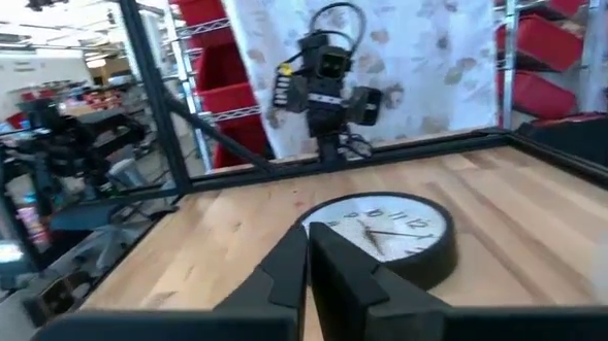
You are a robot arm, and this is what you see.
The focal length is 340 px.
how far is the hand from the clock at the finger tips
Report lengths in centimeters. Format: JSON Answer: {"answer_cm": 35.6}
